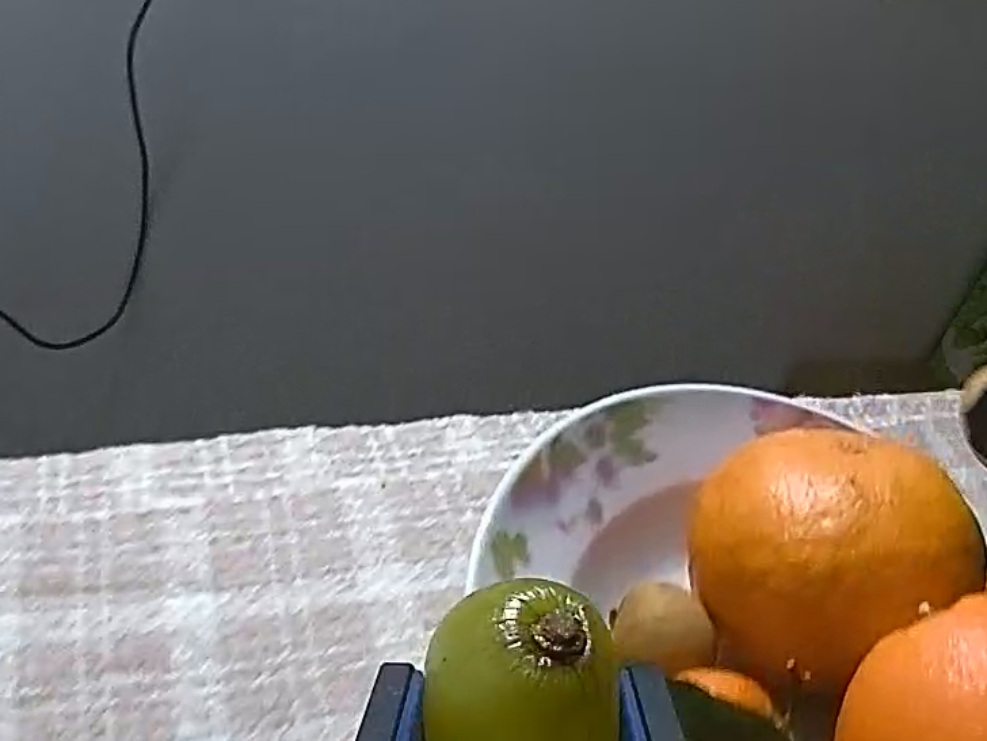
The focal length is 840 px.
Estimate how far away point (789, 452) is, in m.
0.186
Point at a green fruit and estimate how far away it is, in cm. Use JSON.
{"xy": [525, 664], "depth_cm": 10.8}
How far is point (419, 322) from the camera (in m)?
0.585
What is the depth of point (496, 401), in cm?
67.5
